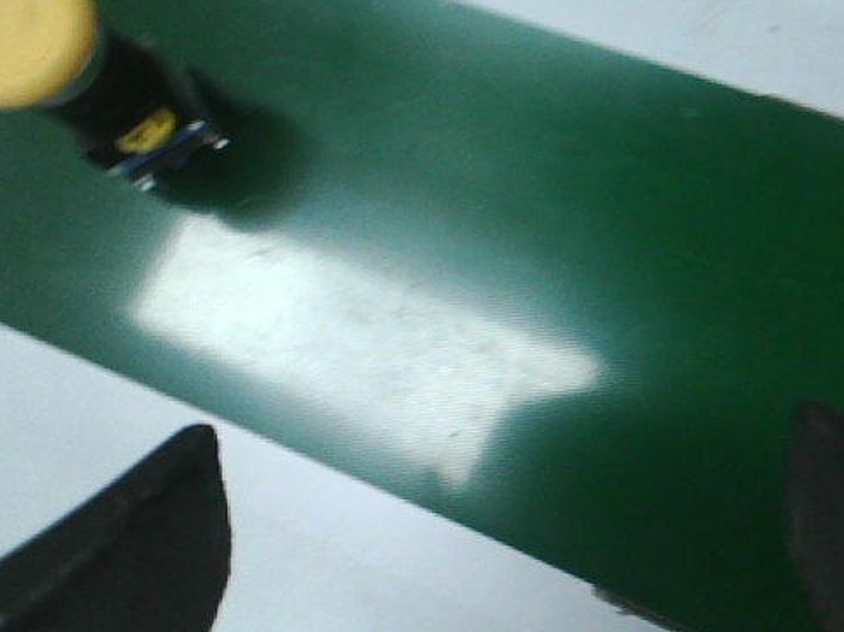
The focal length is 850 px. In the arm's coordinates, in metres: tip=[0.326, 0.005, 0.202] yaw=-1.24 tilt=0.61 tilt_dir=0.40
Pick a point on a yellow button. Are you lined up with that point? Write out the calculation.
Yellow button: at (23, 9)
Spot straight below the gripper: (538, 471)
Offset right in the picture ≈ -0.106 m
Offset up in the picture ≈ 0.099 m
Picture right, in the arm's axes = (cos(yaw), sin(yaw)) = (cos(-1.24), sin(-1.24)) = (0.325, -0.946)
Picture up, in the arm's axes = (-sin(yaw), cos(yaw)) = (0.946, 0.325)
Move = offset right * picture right + offset up * picture up = -0.106 * (0.325, -0.946) + 0.099 * (0.946, 0.325) = (0.059, 0.132) m
Target = tip + move = (0.326, 0.005) + (0.059, 0.132) = (0.385, 0.137) m
Length of the move = sqrt(0.059^2 + 0.132^2) = 0.145 m
Lined up (within 0.02 m)? 0.145 >= 0.02, so no
